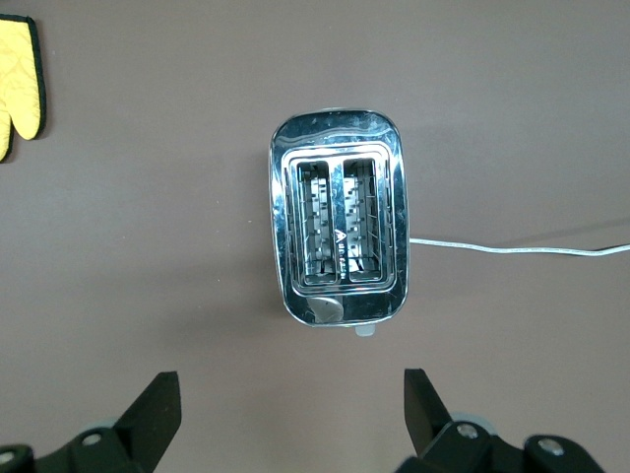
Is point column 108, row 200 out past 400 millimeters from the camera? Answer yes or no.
Yes

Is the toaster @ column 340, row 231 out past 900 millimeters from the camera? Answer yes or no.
No

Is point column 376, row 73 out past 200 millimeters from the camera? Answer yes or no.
Yes

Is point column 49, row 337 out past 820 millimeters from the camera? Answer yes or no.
No

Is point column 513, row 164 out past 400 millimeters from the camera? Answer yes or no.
Yes

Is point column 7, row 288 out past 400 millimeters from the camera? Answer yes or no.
Yes

